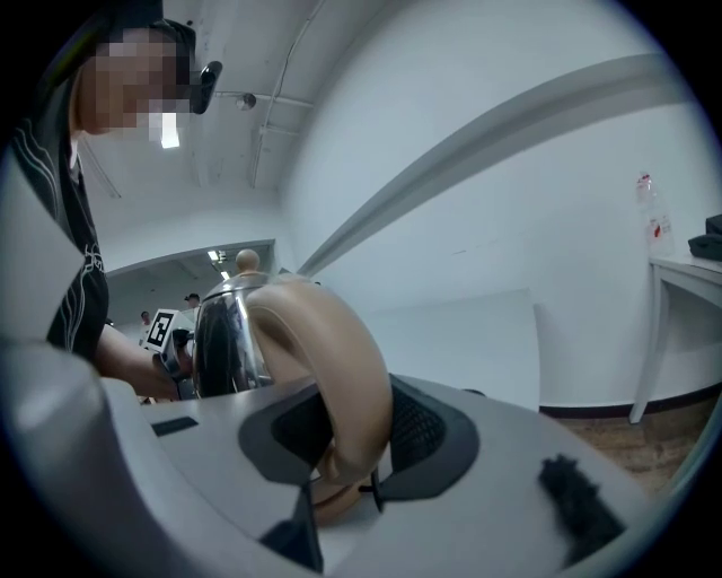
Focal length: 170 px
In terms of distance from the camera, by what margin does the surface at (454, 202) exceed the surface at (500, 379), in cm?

57.0 cm

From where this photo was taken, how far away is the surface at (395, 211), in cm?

106.8 cm

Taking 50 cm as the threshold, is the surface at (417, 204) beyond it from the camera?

yep

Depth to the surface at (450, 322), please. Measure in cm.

54.2 cm

